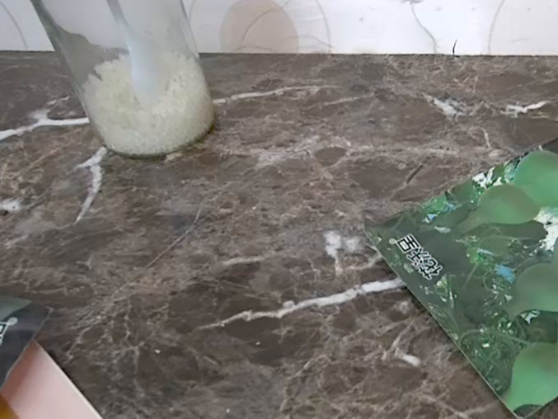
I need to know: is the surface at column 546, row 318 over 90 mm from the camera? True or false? true
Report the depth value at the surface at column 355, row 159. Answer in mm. 309 mm
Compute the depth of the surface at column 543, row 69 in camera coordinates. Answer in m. 0.350 m
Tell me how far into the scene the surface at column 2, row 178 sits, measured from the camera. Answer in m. 0.344 m
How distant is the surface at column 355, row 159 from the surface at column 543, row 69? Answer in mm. 149 mm
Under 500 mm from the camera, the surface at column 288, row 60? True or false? true
